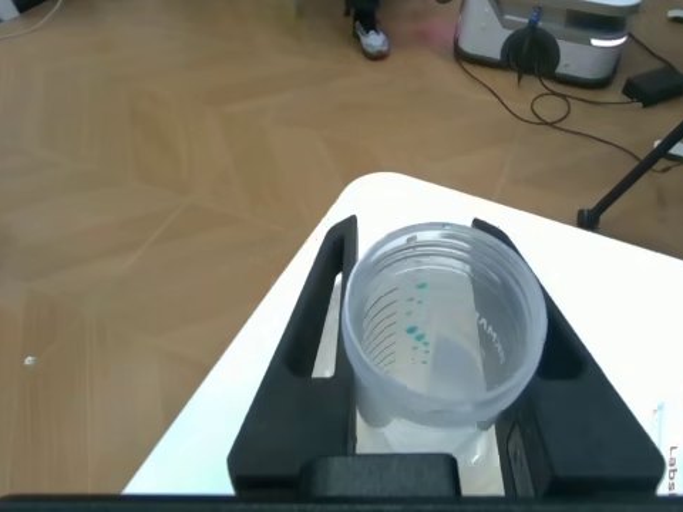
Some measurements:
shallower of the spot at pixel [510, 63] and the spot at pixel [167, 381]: the spot at pixel [167, 381]
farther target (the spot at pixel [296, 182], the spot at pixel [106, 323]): the spot at pixel [296, 182]
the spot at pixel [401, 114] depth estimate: 1503 millimetres
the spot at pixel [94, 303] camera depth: 1129 millimetres
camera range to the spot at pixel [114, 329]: 1080 millimetres
